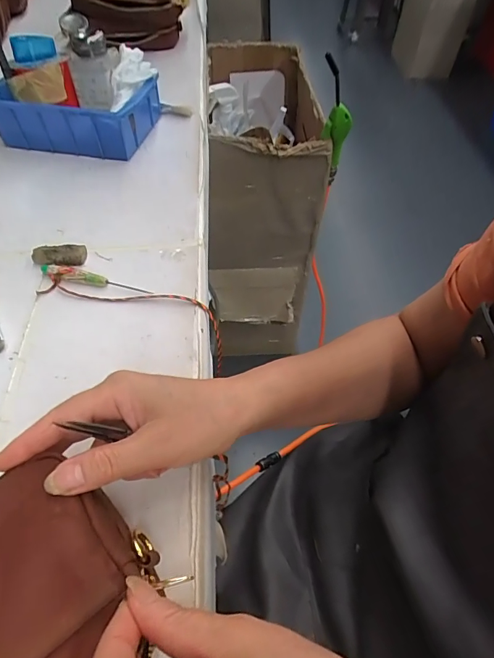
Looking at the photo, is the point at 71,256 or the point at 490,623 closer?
the point at 490,623

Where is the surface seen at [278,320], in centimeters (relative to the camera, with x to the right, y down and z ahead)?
(8.0, -2.1, 101.6)

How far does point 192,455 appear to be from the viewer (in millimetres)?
235

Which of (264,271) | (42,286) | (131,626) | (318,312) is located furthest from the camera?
(318,312)

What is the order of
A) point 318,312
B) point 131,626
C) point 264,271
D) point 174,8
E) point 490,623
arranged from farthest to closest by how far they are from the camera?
point 318,312
point 264,271
point 174,8
point 490,623
point 131,626

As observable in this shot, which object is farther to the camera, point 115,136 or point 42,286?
point 115,136

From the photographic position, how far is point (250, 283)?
3.154 ft

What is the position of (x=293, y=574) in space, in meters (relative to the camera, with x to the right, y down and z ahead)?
(0.051, 0.268, 0.442)

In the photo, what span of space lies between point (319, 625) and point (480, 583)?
25.9 cm

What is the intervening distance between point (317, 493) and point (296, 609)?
0.116 m

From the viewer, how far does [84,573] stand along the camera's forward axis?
199mm

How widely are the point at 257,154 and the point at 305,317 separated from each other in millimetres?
565

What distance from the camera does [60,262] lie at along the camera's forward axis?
1.348 feet

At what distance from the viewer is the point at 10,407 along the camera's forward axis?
326 millimetres

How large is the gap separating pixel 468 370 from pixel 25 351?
13.70 inches

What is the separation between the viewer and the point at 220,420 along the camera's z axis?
23.8 centimetres

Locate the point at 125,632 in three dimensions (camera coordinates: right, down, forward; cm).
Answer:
(-5.3, 13.1, 17.6)

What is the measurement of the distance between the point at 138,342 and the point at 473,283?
0.884 feet

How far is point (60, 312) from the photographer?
383 mm

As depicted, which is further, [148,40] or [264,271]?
[264,271]

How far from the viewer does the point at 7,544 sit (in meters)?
0.199

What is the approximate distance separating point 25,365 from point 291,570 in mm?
347

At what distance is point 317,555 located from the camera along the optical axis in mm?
424
